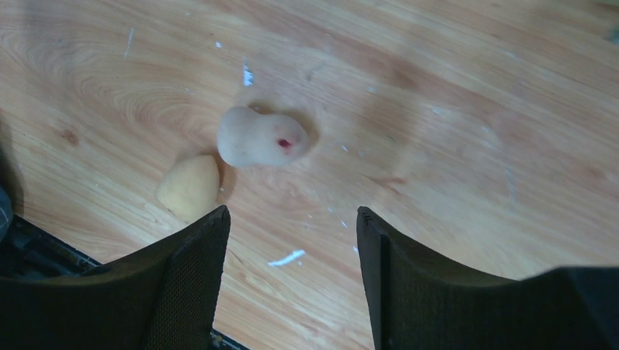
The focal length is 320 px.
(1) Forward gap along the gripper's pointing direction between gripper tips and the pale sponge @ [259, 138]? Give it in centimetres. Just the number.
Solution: 5.2
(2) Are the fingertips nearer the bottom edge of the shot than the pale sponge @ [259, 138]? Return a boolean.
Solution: True
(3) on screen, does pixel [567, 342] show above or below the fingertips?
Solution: Below
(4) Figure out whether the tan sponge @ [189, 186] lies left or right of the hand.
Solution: left
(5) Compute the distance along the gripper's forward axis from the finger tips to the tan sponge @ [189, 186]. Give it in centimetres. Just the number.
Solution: 4.5
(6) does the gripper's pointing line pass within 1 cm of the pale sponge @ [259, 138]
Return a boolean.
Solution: False
